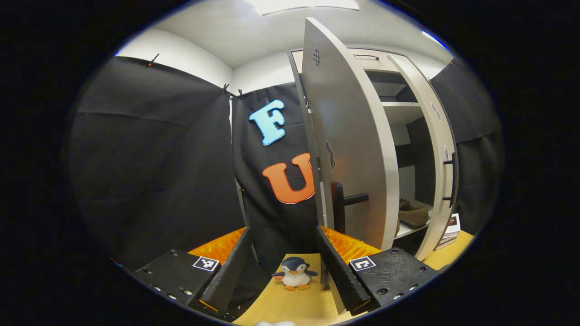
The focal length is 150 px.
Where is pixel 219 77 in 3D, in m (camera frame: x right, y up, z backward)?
(-0.731, 1.026, -1.126)

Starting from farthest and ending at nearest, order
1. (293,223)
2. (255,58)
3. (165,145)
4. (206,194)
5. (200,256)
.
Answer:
(255,58) > (293,223) > (206,194) > (165,145) > (200,256)

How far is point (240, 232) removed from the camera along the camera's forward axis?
131 millimetres

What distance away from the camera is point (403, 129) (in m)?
0.55

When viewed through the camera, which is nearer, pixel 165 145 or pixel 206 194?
pixel 165 145

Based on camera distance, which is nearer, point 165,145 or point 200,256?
point 200,256

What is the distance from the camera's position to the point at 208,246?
0.09 meters

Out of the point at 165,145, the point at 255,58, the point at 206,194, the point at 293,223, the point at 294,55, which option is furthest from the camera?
the point at 255,58

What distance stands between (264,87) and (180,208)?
1.16m

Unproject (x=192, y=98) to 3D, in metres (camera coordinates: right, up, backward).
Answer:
(-0.559, 0.423, -0.615)

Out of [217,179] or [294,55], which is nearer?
[294,55]

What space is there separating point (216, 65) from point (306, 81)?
1.43 metres

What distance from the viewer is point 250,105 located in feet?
3.25

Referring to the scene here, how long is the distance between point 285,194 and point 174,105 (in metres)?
0.89

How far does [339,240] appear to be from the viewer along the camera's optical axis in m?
0.10

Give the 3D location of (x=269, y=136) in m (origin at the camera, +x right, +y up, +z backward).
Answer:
(-0.133, 0.205, -0.954)

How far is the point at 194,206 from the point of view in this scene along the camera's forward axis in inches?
23.10

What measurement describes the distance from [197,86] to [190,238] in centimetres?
97.2

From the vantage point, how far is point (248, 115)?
986 mm

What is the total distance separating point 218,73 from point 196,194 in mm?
1384

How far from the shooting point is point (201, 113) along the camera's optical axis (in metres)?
0.69

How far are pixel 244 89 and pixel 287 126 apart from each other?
849 mm

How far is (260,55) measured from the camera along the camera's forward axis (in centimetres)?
125.3
